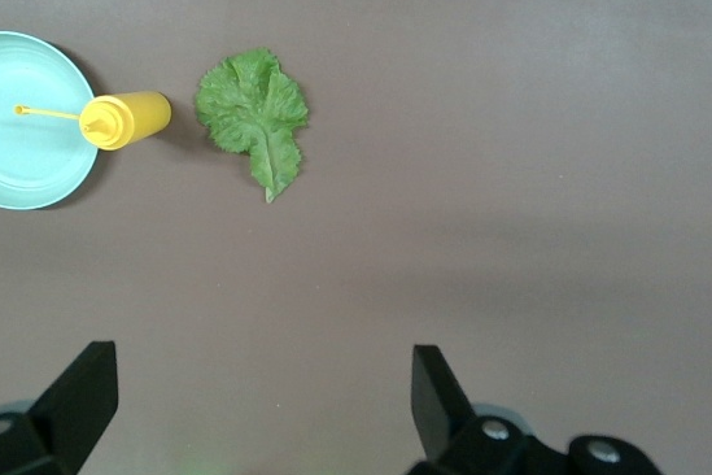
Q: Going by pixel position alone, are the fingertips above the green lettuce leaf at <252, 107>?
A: No.
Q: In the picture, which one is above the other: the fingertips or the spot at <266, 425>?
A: The fingertips.
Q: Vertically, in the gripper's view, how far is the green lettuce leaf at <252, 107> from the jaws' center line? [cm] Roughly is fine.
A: Up by 9 centimetres.
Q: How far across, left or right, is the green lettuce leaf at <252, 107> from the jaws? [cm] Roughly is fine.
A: Left by 4 centimetres.
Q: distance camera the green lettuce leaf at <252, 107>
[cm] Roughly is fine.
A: 56 centimetres.
